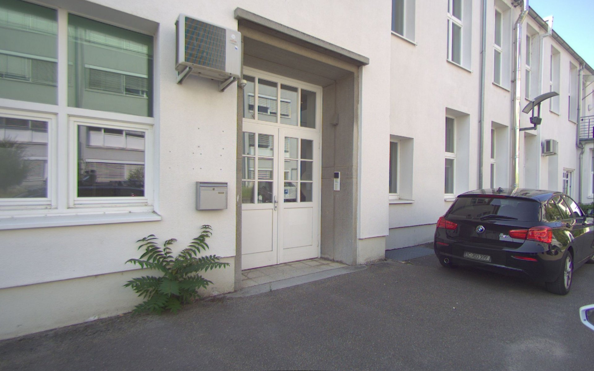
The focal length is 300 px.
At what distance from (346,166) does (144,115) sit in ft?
10.7

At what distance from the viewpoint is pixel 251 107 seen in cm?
511

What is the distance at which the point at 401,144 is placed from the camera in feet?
24.7

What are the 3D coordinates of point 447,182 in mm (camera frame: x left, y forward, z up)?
(-4593, 9444, 156)

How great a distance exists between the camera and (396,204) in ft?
23.0

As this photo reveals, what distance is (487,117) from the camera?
9.72 m

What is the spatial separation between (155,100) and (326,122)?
3.24m

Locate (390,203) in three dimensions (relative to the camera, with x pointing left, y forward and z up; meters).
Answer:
(-2.07, 6.87, -0.34)

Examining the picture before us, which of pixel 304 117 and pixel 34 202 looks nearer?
pixel 34 202

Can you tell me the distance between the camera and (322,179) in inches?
232

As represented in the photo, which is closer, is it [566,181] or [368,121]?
[368,121]

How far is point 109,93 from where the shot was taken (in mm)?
3426

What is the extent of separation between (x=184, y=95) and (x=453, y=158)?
27.1 ft

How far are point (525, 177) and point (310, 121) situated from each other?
11138 mm

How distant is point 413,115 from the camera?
7.27 m

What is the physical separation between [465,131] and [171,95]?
8.42m

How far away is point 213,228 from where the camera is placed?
12.4 ft

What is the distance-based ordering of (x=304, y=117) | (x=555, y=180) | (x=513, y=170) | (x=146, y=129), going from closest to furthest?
(x=146, y=129)
(x=304, y=117)
(x=513, y=170)
(x=555, y=180)

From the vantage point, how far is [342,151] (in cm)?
550

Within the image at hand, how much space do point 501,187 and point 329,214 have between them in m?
8.19

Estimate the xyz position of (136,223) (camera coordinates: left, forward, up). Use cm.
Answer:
(176, 330, -37)

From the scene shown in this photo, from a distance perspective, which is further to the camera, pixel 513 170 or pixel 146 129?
pixel 513 170

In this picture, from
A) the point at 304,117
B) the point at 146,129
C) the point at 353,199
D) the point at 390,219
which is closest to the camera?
the point at 146,129
